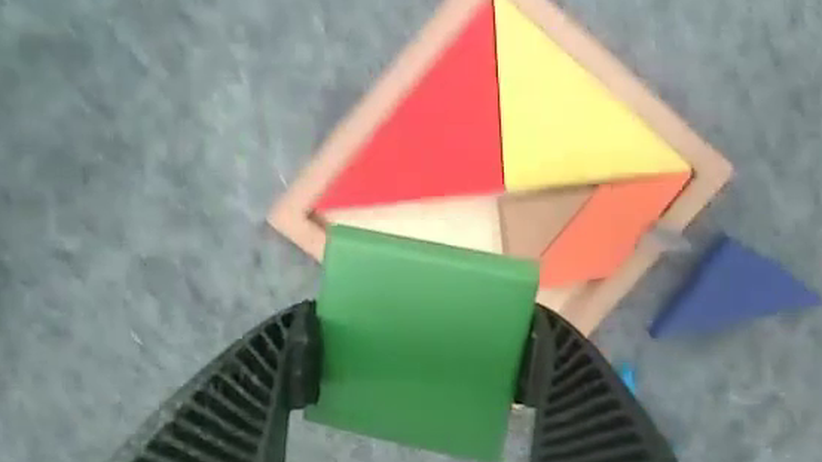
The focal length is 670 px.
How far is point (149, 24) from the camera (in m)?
0.234
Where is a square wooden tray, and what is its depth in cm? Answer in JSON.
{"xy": [293, 216], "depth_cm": 24.9}
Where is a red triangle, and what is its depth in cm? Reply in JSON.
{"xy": [427, 138], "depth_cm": 24.6}
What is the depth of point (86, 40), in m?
0.234
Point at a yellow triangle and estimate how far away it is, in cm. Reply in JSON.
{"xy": [562, 107], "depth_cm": 24.7}
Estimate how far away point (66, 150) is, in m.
0.240
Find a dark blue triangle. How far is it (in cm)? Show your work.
Position in the image: (730, 288)
Opposite edges: (713, 237), (737, 326)
Span in the image = sqrt((737 - 713)^2 + (326 - 237)^2) = 92 px
Physical span ≈ 3.9 cm
Distance = focal length * physical span / span in the image = 670 * 3.9 / 92 = 28.4 cm
